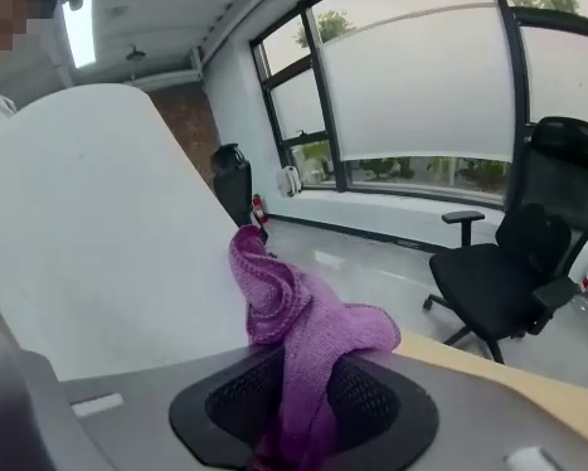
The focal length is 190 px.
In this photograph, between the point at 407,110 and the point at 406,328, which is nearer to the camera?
the point at 406,328

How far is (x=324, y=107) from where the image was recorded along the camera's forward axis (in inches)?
71.36

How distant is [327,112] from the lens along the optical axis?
1.819 metres

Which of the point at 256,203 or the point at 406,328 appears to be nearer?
the point at 406,328

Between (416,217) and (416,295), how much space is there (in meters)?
0.670

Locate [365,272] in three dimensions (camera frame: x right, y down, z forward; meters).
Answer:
(0.597, 0.306, 1.495)

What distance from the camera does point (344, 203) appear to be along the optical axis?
1.937m

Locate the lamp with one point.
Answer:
[83,23]

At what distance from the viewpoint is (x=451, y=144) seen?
1.213 meters

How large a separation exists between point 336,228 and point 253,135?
1.666 metres

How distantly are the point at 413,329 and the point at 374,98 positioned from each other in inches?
74.96

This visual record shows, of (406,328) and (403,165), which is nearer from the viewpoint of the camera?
(406,328)

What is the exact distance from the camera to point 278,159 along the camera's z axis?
266.9 cm

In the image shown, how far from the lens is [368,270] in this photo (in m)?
1.512

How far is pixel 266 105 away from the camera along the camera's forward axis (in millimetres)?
2321

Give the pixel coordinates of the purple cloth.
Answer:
[299, 310]

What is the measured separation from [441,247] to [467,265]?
2.613ft

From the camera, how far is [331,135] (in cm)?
193.4

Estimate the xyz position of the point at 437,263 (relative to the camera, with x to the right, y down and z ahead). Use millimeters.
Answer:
(689, 129, 769)
